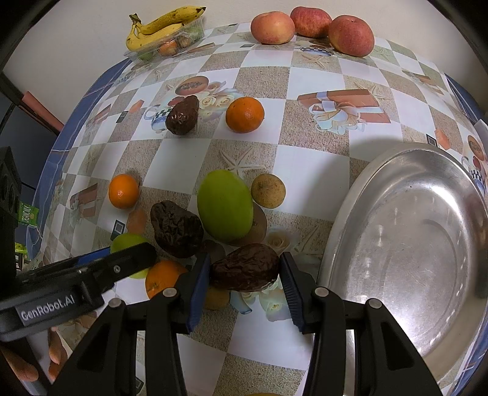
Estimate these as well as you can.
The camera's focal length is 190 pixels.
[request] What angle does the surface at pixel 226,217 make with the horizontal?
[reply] 27°
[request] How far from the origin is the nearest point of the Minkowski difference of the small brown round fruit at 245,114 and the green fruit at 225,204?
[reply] 2 inches
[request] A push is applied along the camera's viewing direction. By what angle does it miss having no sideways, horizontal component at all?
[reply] 22°
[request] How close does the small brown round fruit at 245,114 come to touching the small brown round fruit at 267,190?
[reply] 2 inches
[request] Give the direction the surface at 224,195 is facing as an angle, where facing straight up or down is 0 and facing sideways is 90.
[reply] 15°
